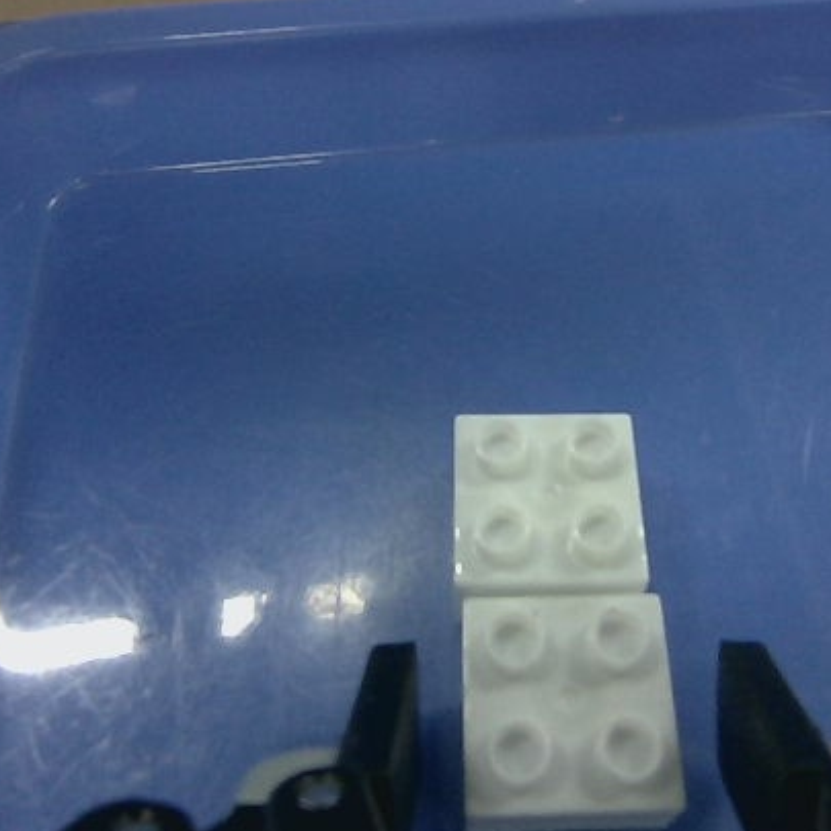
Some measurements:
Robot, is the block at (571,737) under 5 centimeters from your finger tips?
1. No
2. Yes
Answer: 2
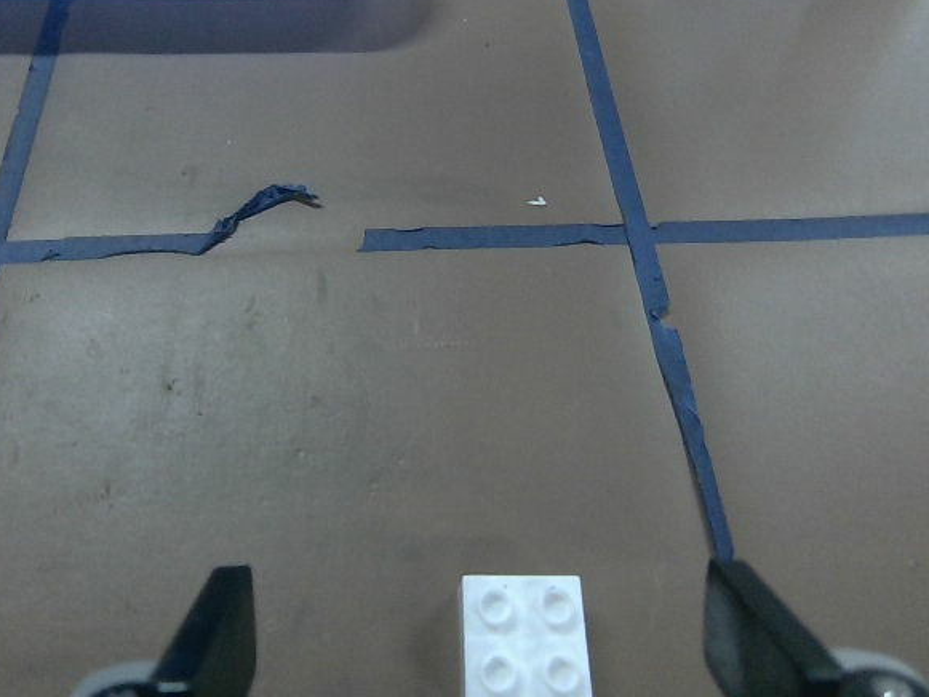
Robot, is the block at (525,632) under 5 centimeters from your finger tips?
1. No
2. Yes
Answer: 2
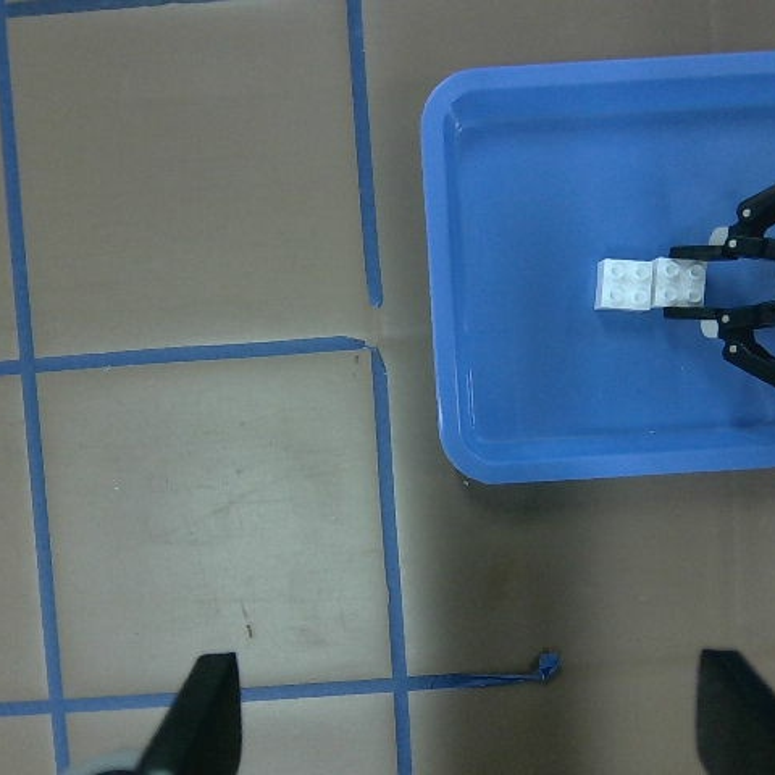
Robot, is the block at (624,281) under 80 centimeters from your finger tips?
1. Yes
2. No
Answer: 1
